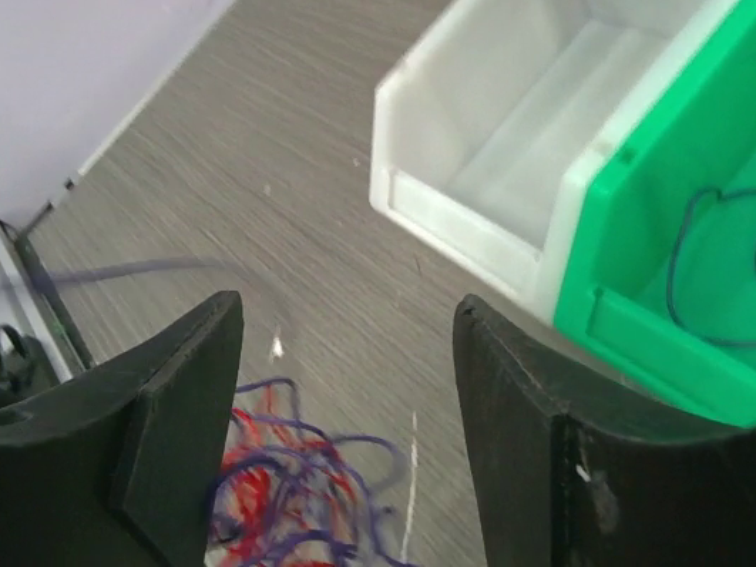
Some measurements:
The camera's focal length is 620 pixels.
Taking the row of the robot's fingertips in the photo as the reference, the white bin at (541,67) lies above it.
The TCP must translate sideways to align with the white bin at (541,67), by 11.0 cm right.
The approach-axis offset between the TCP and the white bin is 21.4 cm.
